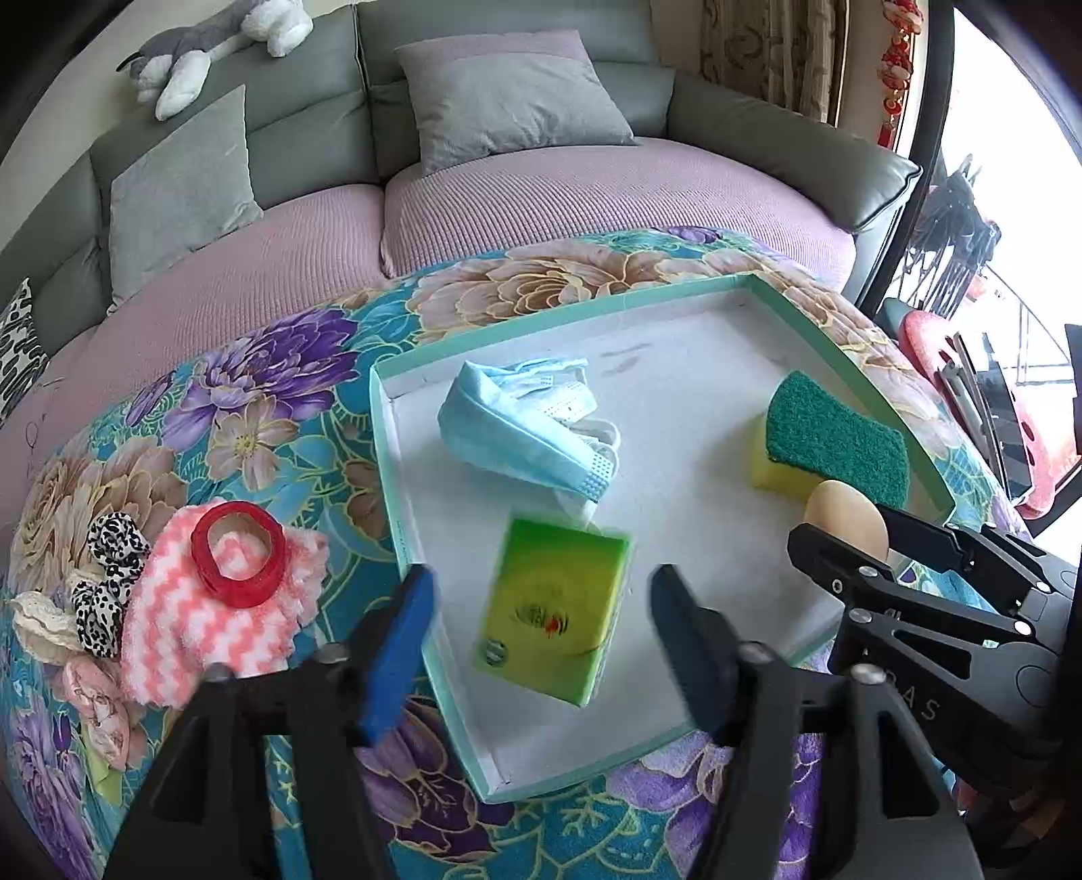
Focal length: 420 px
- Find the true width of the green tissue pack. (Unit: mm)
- Somewhere near 37 millimetres.
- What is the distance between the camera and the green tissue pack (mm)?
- Somewhere near 115 millimetres.
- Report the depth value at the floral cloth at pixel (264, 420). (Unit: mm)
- I'd say 251 millimetres.
